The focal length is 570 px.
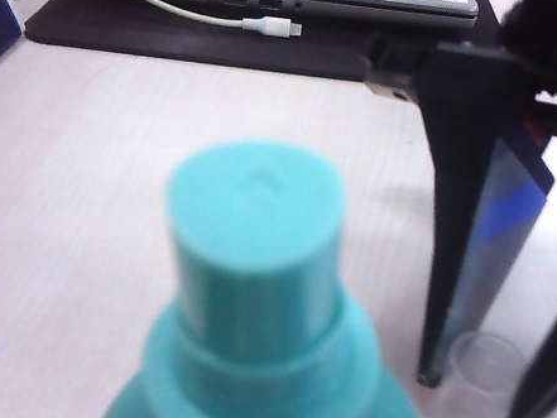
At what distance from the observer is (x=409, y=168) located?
23.8 centimetres

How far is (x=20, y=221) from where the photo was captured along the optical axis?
0.207 meters

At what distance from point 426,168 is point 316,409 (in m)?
0.190

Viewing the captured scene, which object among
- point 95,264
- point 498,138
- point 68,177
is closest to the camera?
point 498,138

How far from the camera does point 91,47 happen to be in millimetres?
302

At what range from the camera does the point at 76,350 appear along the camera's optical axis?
0.550ft

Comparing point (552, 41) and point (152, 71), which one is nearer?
point (552, 41)

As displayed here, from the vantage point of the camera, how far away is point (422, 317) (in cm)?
18.0

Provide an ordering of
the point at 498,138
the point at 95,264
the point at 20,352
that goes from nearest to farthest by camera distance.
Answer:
the point at 498,138 < the point at 20,352 < the point at 95,264

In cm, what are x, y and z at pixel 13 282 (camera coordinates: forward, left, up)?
(18.6, 8.2, -2.3)

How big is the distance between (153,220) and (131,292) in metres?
0.034

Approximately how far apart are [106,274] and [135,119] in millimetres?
91

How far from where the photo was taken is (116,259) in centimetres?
19.5

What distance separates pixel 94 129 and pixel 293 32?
12.6 centimetres

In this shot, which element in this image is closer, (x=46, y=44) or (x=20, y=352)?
(x=20, y=352)

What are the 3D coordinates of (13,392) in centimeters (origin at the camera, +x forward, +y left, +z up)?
(15.8, 7.0, -4.9)

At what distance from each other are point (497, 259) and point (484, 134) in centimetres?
3.9

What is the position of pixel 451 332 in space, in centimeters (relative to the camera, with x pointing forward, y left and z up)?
(15.2, -4.7, -3.4)

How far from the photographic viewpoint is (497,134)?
5.44 inches

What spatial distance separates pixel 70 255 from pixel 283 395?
0.499ft

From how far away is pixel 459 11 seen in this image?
1.006 feet

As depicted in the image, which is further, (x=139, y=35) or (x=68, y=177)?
(x=139, y=35)

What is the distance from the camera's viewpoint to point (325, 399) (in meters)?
0.063
